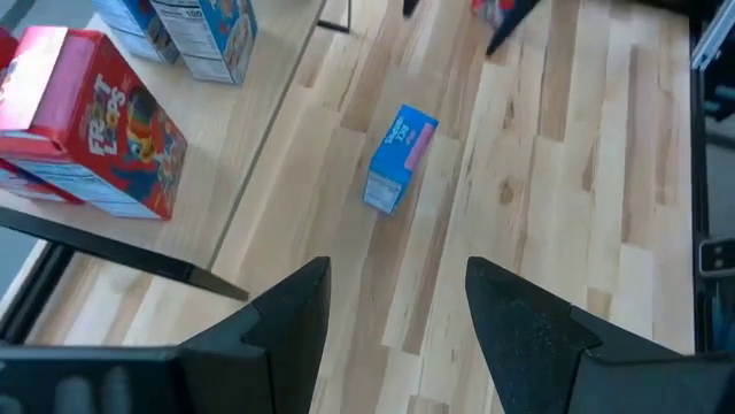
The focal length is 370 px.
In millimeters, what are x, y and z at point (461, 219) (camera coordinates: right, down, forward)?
(115, 11, 470)

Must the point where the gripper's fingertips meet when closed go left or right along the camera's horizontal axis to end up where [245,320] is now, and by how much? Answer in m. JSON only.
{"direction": "left", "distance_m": 0.033}

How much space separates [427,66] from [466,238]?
260 millimetres

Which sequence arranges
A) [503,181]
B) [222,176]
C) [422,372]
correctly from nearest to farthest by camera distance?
1. [222,176]
2. [422,372]
3. [503,181]

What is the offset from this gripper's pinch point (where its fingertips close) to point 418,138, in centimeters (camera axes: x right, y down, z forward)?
(3.7, -8.8, 24.9)

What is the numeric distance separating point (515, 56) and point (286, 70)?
1.247 ft

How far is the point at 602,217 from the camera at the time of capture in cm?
48.5

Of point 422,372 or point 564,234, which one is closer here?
point 422,372

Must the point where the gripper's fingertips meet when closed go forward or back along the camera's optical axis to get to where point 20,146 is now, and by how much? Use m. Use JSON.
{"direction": "forward", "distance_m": 0.073}

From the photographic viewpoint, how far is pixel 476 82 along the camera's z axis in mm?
538

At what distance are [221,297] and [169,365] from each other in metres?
0.42

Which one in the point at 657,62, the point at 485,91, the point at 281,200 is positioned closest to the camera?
the point at 281,200

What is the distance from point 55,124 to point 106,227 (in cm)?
13.0

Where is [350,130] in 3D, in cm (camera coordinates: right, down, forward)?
(-2.5, -10.6, 49.8)

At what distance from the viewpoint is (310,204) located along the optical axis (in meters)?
0.46

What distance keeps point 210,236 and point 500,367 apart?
0.26 meters

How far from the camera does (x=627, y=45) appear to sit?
0.58 meters

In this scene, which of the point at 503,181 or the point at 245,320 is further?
the point at 503,181

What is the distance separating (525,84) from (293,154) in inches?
13.86

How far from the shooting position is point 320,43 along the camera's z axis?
1.774ft

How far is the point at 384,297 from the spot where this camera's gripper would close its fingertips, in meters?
0.33

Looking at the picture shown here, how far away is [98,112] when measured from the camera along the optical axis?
0.669ft

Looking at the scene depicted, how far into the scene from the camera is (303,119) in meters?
0.50

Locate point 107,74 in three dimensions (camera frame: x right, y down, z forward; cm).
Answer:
(-14.9, -7.7, 20.9)

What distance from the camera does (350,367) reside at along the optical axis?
40.5cm

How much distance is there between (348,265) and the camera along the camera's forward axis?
441mm

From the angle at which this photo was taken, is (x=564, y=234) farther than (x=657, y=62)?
No
